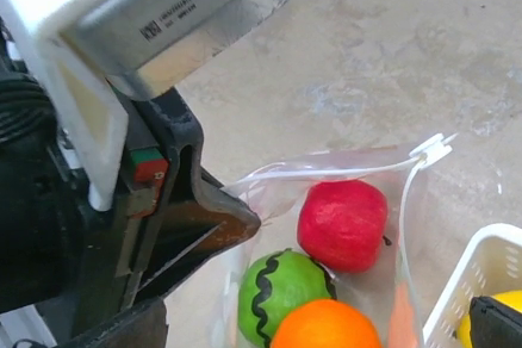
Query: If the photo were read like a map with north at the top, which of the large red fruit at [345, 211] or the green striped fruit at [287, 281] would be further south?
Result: the green striped fruit
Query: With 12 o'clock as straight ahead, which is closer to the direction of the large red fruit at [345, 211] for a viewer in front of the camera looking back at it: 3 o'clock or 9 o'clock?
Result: 9 o'clock
